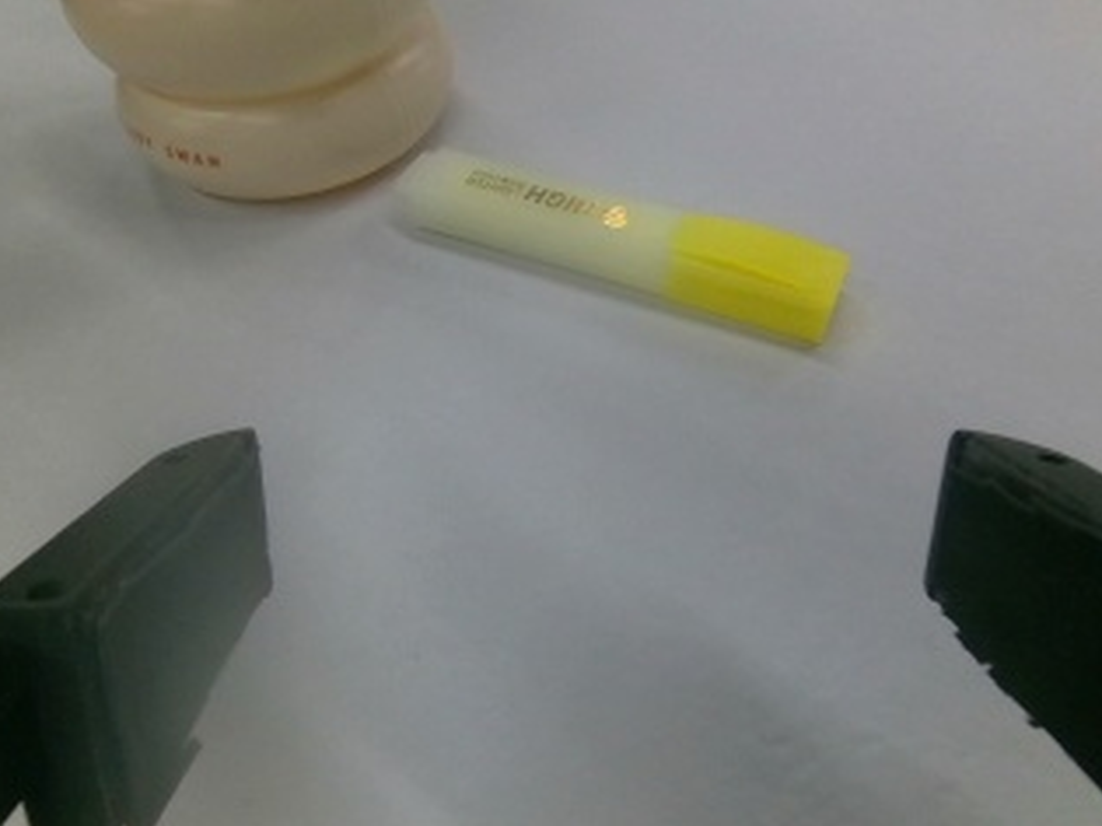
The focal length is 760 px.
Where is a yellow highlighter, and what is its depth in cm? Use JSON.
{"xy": [743, 271], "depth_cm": 17.6}
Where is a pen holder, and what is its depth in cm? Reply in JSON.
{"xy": [285, 89], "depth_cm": 19.7}
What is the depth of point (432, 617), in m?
0.143
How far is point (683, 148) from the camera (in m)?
0.230
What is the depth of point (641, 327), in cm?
18.6
